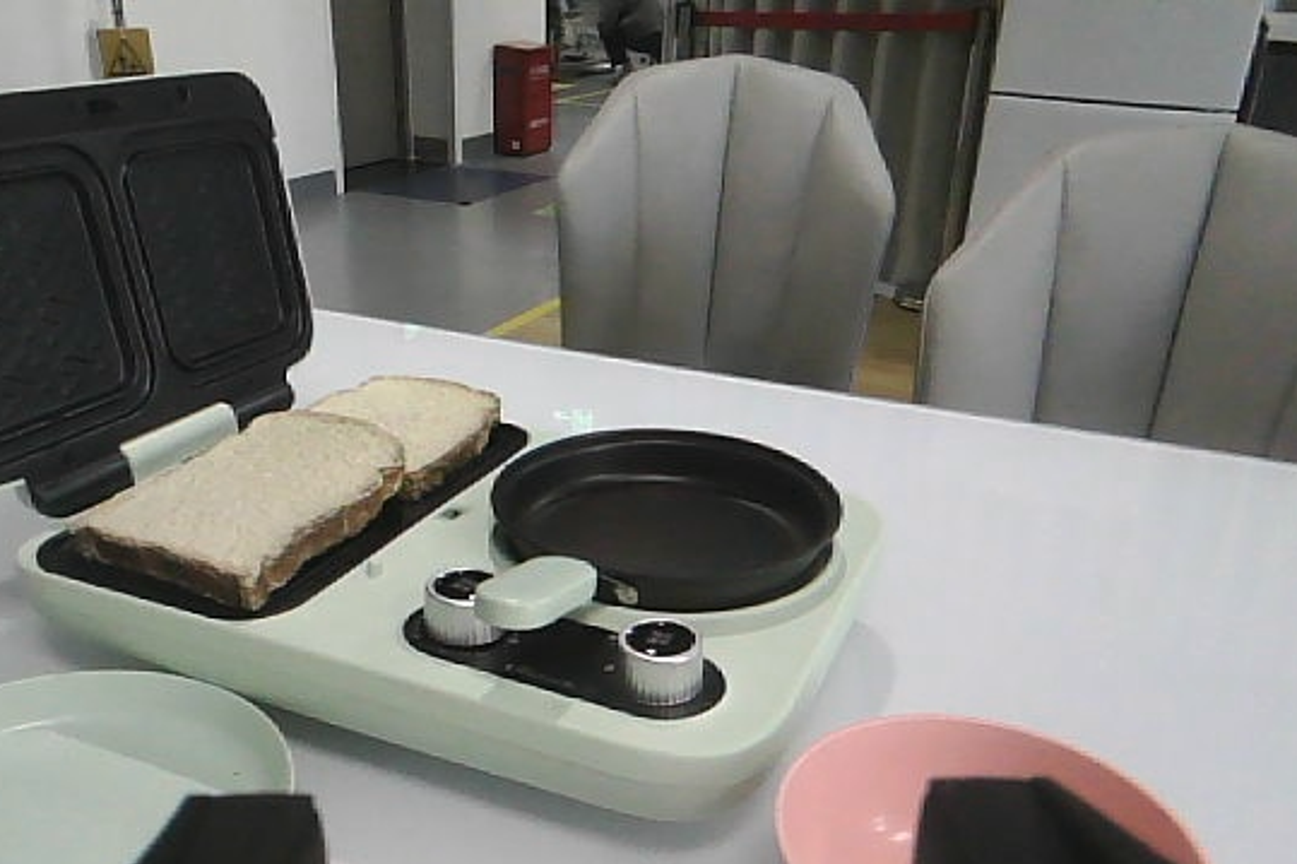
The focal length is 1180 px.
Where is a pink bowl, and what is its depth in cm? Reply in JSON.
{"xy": [848, 807], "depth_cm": 41.7}
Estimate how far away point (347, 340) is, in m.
1.011
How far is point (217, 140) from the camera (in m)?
0.643
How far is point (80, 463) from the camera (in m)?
0.573
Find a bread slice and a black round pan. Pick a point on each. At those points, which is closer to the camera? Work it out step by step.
Bread slice: at (232, 518), depth ≈ 52.2 cm
Black round pan: at (687, 518), depth ≈ 58.8 cm
Compare the depths: 52.2 < 58.8
Answer: bread slice
